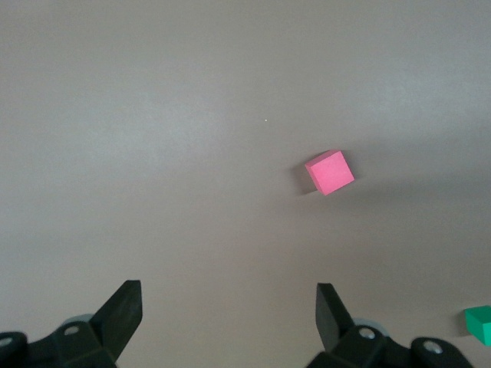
<question>Forward gap along the gripper's axis between gripper tips and the red cube at (329,172)? Roughly is fine.</question>
<answer>Looks like 371 mm.</answer>
<question>Operator check: the red cube at (329,172) left or right of TCP?</question>
<answer>Easy: right.</answer>
<question>Based on the wrist camera, what up or down move of the end effector aligns it with the red cube at (329,172)? Roughly is fine.</question>
<answer>Shift 57 mm up to line up.</answer>
